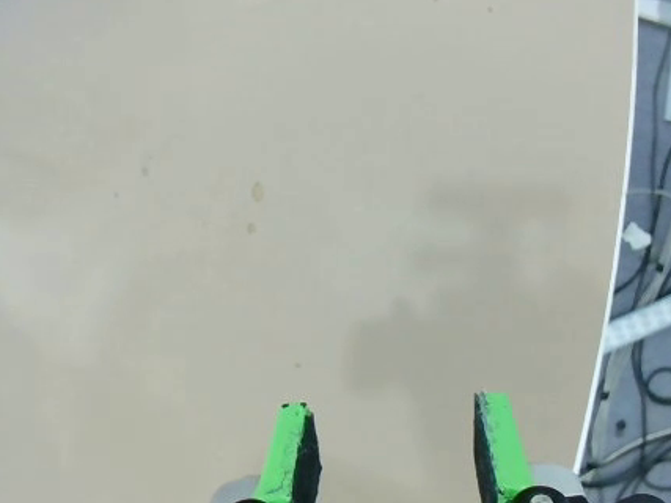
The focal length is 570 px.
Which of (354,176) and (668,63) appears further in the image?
(668,63)

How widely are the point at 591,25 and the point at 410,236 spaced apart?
0.594ft

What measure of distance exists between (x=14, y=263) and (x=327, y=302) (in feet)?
0.765

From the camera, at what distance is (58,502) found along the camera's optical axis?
1.249ft

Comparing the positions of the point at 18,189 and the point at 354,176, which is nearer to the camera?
the point at 354,176

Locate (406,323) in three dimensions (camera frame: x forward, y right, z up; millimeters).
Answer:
(343, 43, -43)

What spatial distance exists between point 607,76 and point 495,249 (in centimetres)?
13.4

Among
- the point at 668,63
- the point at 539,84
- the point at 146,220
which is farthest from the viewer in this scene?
the point at 668,63

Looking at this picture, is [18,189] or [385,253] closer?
[385,253]

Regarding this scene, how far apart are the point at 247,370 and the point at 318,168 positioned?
0.134 meters

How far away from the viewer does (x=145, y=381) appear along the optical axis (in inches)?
14.37

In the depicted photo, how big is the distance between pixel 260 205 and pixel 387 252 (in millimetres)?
83

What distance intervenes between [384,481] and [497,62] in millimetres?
277

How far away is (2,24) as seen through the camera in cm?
36.7

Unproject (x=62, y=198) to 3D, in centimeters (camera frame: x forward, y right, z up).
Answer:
(36.6, -19.0, 3.9)

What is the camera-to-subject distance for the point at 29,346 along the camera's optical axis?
37.5 centimetres

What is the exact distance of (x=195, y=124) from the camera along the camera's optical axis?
35.2 centimetres

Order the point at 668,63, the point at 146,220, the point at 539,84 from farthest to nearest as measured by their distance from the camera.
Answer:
the point at 668,63 > the point at 146,220 > the point at 539,84

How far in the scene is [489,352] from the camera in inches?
13.31

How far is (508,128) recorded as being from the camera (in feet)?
1.082

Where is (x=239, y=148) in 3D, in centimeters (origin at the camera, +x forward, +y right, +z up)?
(35.0, -6.0, 6.4)

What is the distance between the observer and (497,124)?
33.1 centimetres

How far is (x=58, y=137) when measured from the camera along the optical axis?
36.4 cm
